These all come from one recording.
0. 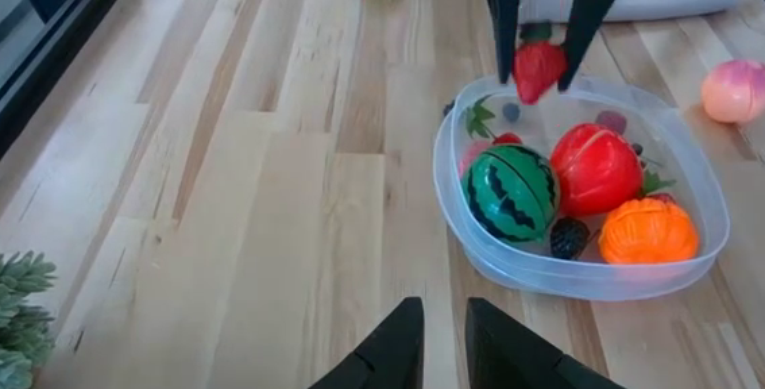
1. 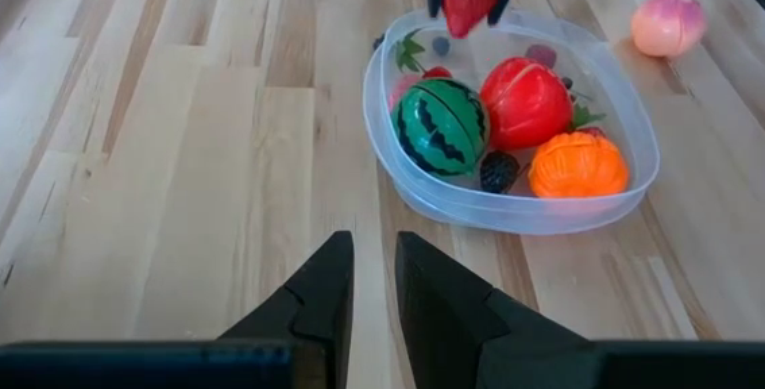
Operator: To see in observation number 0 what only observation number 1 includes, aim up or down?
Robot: down
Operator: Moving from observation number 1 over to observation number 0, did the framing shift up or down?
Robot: up
